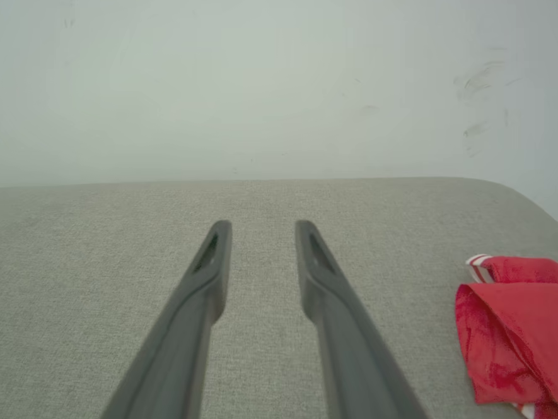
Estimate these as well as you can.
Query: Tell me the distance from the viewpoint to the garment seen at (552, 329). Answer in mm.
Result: Close to 219 millimetres.
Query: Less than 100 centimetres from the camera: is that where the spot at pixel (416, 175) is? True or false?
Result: True.
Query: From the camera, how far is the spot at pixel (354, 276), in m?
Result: Close to 0.306 metres.
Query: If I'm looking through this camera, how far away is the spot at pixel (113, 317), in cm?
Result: Its depth is about 26.9 centimetres.
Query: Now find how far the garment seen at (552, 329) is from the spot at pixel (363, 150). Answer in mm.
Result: It comes to 475 millimetres.
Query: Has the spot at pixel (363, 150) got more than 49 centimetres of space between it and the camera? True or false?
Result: True.
